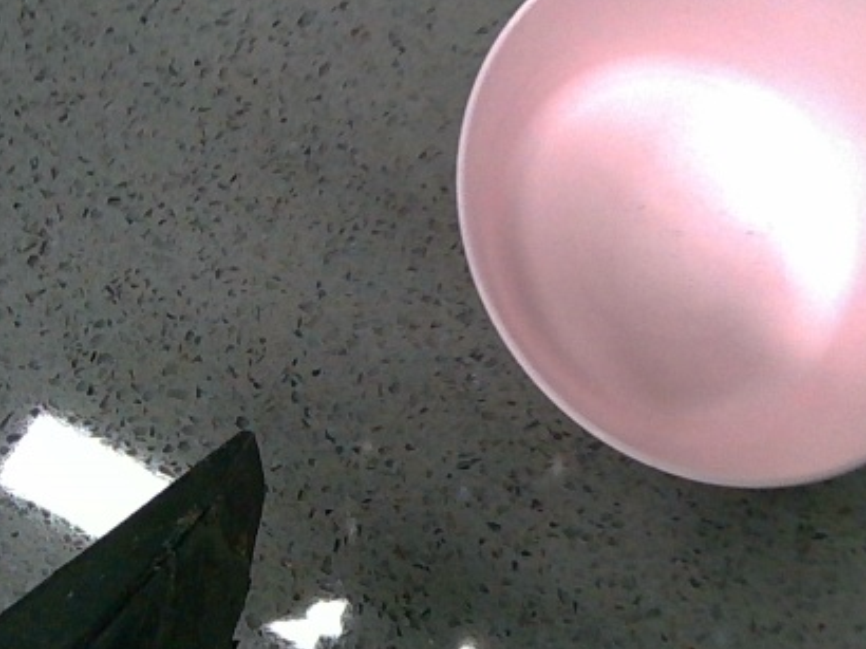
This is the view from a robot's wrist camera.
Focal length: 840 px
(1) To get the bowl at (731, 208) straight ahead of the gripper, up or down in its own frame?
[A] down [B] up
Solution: [A] down
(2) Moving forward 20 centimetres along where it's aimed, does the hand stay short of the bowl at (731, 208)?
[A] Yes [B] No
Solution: [B] No
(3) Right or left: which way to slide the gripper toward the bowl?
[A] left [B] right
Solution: [B] right
